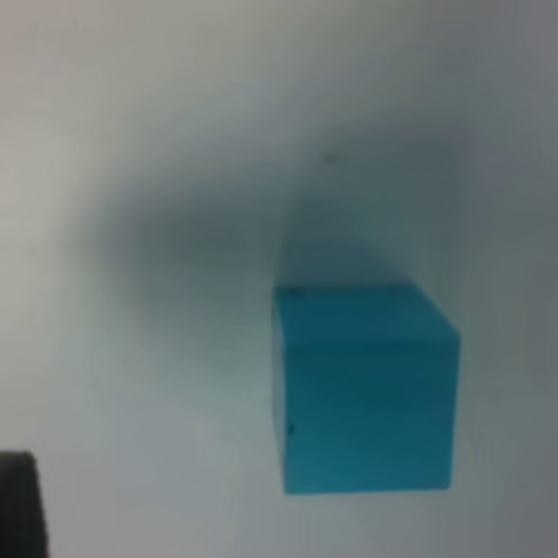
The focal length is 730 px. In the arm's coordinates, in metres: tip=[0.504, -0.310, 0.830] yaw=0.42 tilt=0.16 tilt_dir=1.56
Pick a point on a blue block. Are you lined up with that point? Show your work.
Blue block: pixel (366, 355)
Where the gripper would land: (278, 401)
Error right in the image ≈ 0.017 m
Error up in the image ≈ 0.010 m
Image right, in the arm's axes = (cos(yaw), sin(yaw)) = (cos(0.42), sin(0.42)) = (0.913, 0.408)
Image up, in the arm's axes = (-sin(yaw), cos(yaw)) = (-0.408, 0.913)
Move = error right × image right + error up × image up = 0.017 × (0.913, 0.408) + 0.010 × (-0.408, 0.913) = (0.011, 0.016) m
Goal = tip + move = (0.504, -0.310) + (0.011, 0.016) = (0.515, -0.294) m
Distance to move = √(0.011² + 0.016²) = 0.019 m
Lined up (within 0.02 m)? 0.019 < 0.02, so yes
